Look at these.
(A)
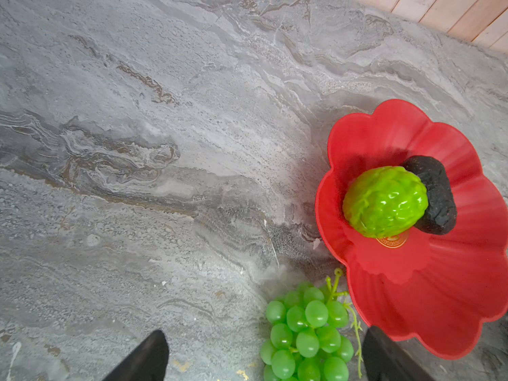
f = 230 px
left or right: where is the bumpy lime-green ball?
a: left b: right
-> b
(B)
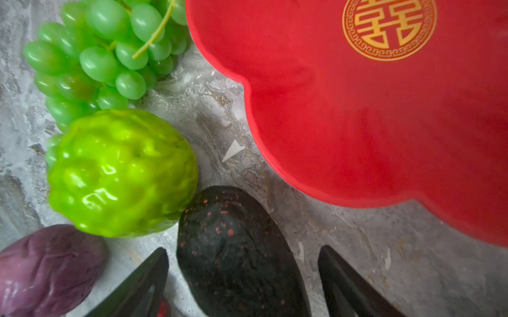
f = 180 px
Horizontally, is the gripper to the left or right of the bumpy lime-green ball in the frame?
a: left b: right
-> b
